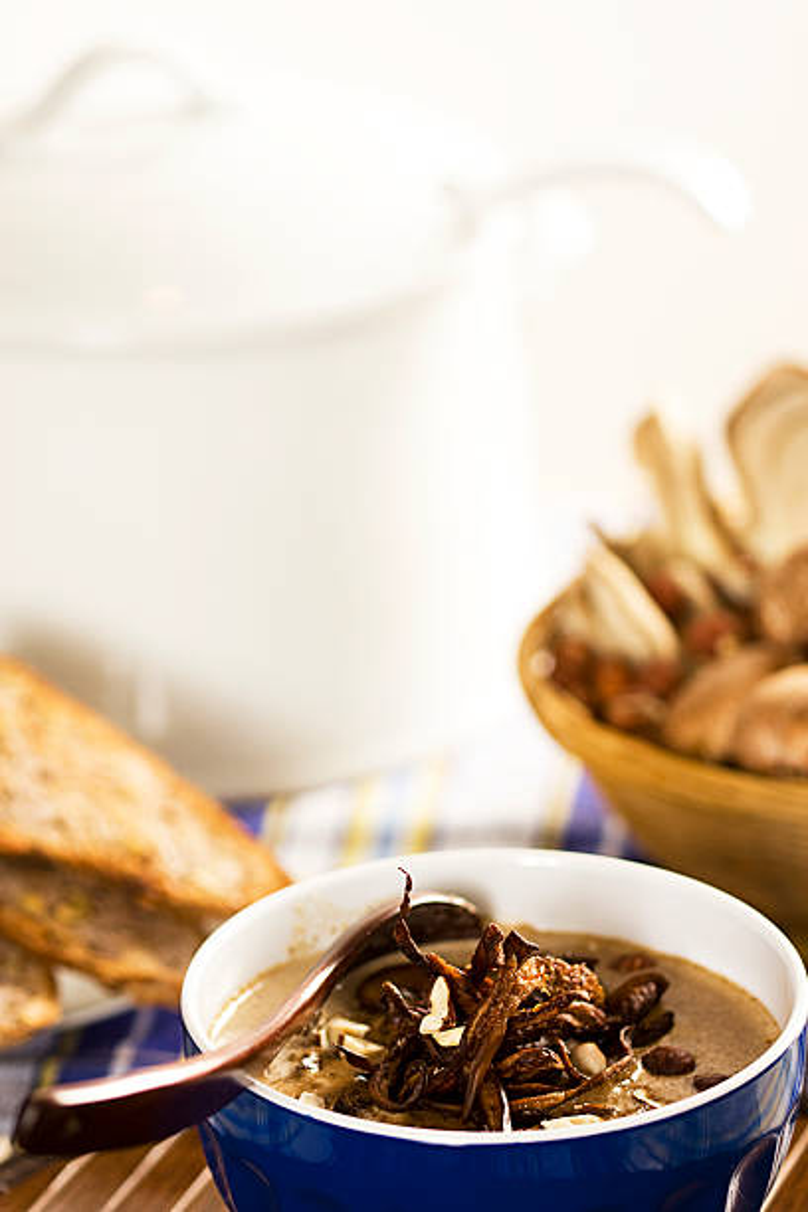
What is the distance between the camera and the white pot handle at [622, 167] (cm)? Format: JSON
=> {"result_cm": 83.8}
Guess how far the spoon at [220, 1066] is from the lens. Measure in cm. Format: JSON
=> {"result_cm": 55.2}
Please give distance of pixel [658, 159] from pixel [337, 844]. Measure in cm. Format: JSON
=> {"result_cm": 23.7}
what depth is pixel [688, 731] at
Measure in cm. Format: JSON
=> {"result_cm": 75.4}
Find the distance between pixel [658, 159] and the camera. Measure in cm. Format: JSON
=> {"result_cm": 83.8}
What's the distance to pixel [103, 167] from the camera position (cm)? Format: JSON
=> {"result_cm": 83.2}
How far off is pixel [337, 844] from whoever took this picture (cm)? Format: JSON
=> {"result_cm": 84.3}
